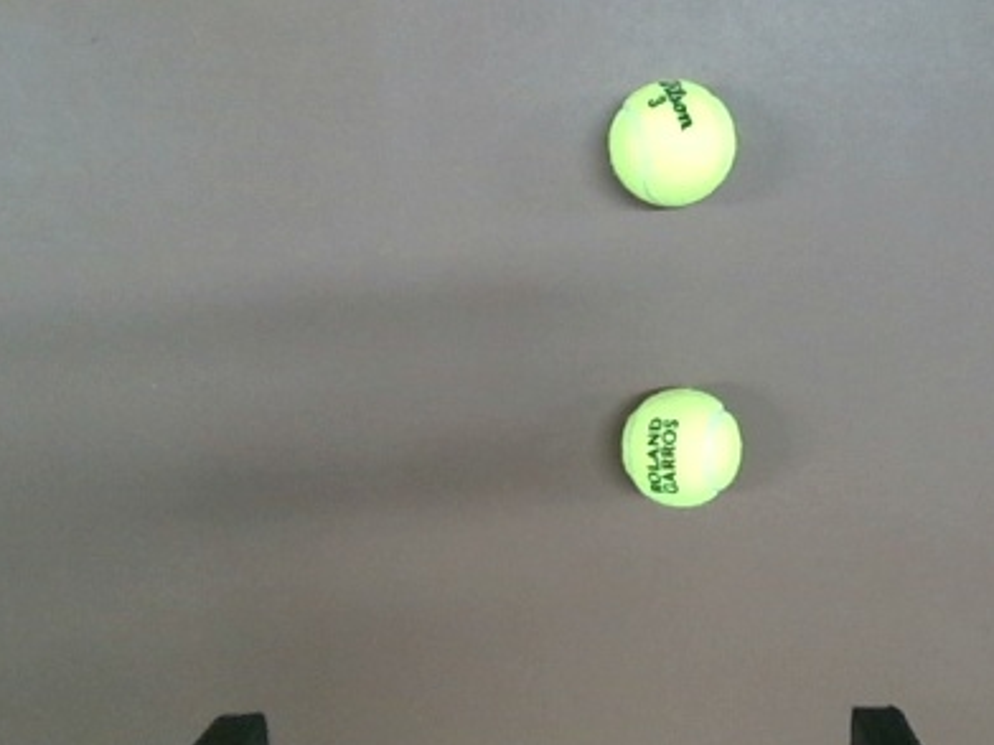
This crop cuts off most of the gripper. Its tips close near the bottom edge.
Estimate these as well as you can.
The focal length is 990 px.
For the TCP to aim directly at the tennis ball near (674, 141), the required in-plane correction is 39mm right and 136mm up.
